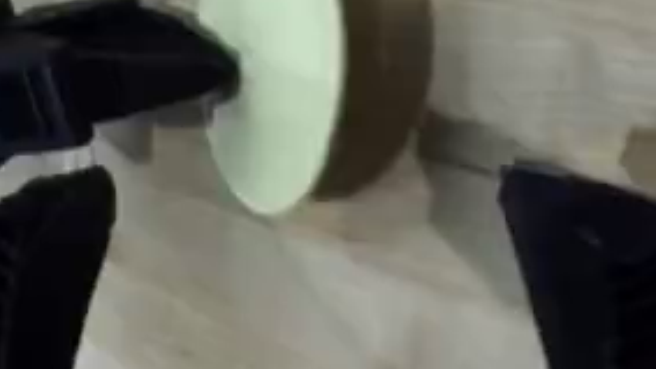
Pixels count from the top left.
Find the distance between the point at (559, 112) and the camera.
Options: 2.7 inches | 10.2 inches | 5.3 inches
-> 10.2 inches
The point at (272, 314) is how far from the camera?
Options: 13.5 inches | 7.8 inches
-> 13.5 inches
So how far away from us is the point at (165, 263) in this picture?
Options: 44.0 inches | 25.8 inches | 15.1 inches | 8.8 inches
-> 15.1 inches
